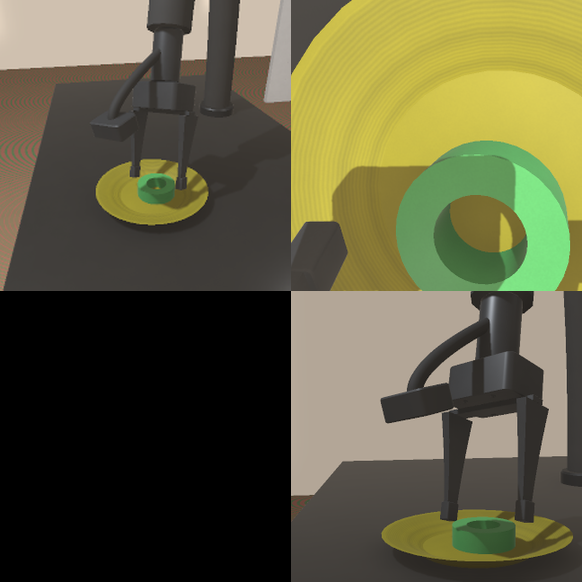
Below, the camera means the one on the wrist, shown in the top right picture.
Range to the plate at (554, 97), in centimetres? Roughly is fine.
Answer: 11 centimetres
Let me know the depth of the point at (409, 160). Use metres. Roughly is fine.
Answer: 0.14 metres
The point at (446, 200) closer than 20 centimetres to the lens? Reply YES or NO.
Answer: YES
